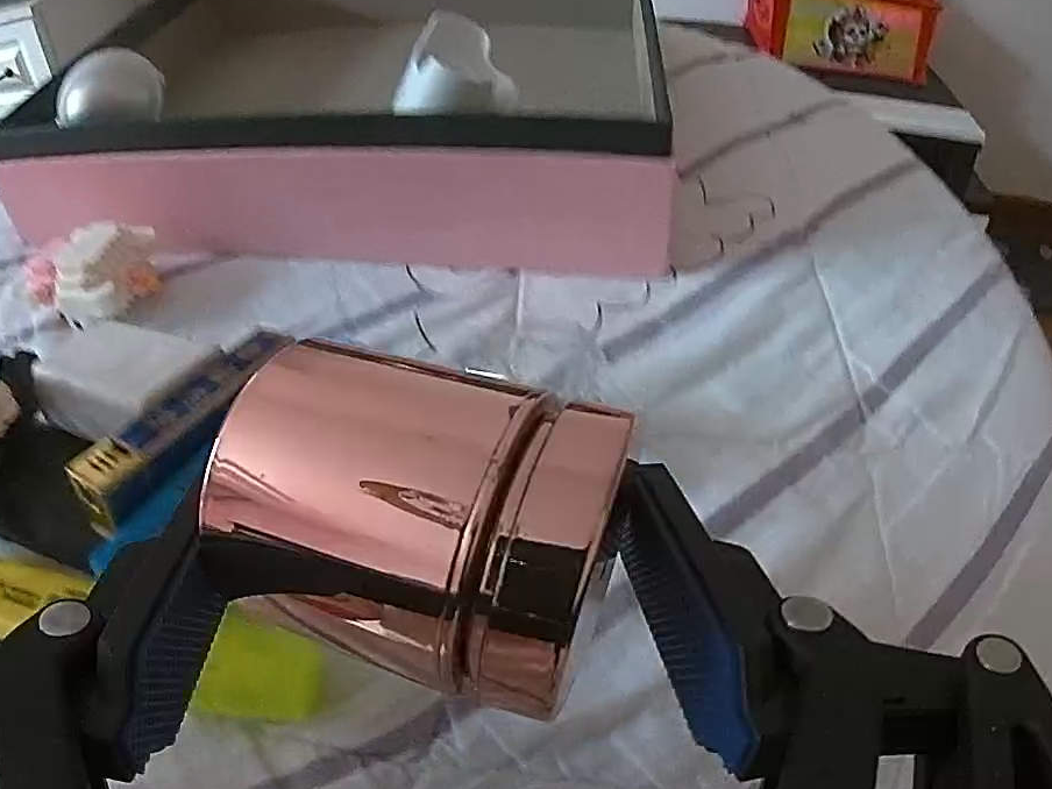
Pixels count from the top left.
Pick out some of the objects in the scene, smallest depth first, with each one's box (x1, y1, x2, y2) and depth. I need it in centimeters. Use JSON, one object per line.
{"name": "yellow-green plastic object", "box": [189, 607, 325, 723], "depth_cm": 13.5}
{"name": "blue and yellow box", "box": [66, 330, 296, 536], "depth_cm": 15.4}
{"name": "pink and white figurine", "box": [23, 222, 163, 328], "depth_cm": 23.7}
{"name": "white round object", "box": [392, 9, 519, 114], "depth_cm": 24.5}
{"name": "white round object", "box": [56, 47, 165, 127], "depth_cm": 26.7}

